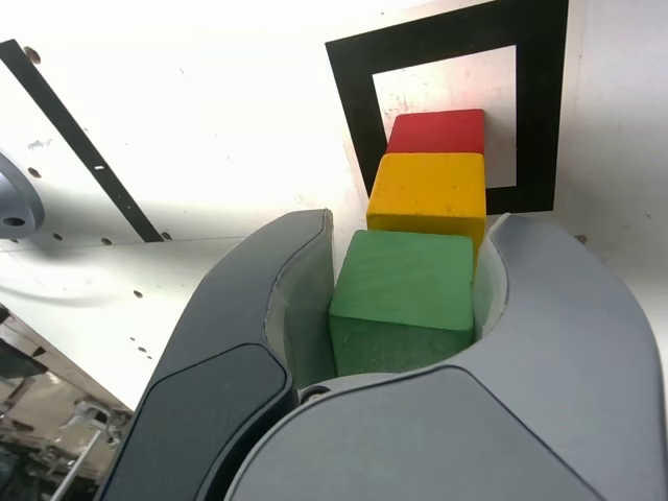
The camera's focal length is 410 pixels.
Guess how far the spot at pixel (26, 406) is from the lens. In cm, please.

327.1cm.

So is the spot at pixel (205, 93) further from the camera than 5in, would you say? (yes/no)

Yes.

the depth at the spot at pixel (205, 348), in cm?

7.5cm.

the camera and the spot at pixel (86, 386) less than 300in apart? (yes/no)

Yes.

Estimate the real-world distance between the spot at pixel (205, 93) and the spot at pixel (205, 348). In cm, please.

18.0cm.

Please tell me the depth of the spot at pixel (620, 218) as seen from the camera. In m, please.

0.209m.

